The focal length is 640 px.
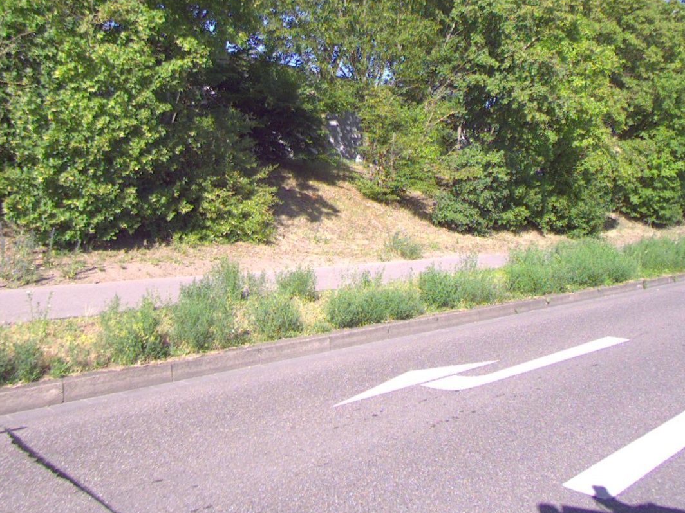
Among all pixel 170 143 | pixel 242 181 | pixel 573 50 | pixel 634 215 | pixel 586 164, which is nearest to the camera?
pixel 170 143

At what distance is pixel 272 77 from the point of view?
56.3ft

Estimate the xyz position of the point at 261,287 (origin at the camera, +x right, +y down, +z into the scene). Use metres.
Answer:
(-1.11, 0.40, 8.60)

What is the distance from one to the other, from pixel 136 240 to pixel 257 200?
2.78m

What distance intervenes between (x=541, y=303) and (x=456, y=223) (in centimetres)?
876

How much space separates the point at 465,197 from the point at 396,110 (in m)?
3.38

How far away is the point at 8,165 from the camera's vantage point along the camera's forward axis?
384 inches

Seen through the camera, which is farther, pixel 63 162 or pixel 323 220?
pixel 323 220

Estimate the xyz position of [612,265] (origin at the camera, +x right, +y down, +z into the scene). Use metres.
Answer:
(4.98, 0.13, 12.70)

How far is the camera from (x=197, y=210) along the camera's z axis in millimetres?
12273

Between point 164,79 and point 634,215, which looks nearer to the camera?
point 164,79

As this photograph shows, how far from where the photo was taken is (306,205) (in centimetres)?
1626

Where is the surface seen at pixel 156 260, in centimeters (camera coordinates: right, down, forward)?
(-311, 6, 1045)

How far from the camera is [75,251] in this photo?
364 inches

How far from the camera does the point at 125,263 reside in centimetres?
1005

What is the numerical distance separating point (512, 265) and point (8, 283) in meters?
9.23

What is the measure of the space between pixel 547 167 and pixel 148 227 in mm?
15846

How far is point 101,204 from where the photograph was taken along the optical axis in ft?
32.5

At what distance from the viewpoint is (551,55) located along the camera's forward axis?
54.9 ft

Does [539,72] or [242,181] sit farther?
[539,72]

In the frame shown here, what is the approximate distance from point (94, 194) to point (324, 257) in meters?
5.12

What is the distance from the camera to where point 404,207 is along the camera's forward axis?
18.7 meters

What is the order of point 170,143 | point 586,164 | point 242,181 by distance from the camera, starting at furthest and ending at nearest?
point 586,164, point 242,181, point 170,143
